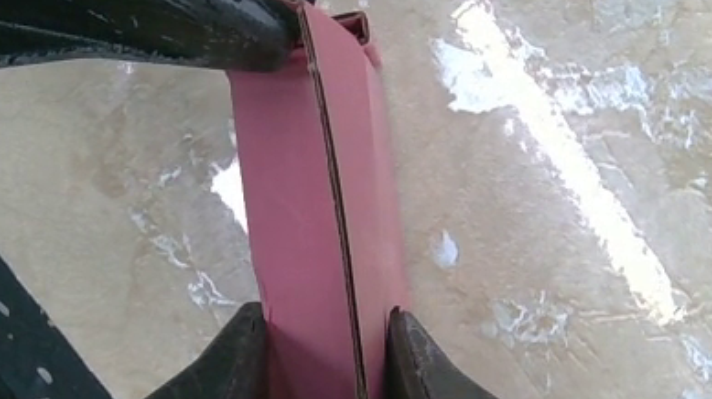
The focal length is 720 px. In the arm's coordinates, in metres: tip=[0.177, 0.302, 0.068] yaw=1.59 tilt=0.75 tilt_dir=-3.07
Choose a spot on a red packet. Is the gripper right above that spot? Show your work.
Red packet: pixel (310, 119)
Where the gripper would land: (331, 322)
Offset right in the image ≈ -0.001 m
Offset up in the image ≈ 0.040 m
Image right, in the arm's axes = (cos(yaw), sin(yaw)) = (cos(1.59), sin(1.59)) = (-0.019, 1.000)
Image up, in the arm's axes = (-sin(yaw), cos(yaw)) = (-1.000, -0.019)
Move = offset right * image right + offset up * image up = -0.001 * (-0.019, 1.000) + 0.040 * (-1.000, -0.019) = (-0.040, -0.002) m
Target = tip + move = (0.177, 0.302) + (-0.040, -0.002) = (0.137, 0.300) m
Length of the move = sqrt((-0.040)^2 + (-0.002)^2) = 0.040 m
Lined up (within 0.02 m)? 0.040 >= 0.02, so no
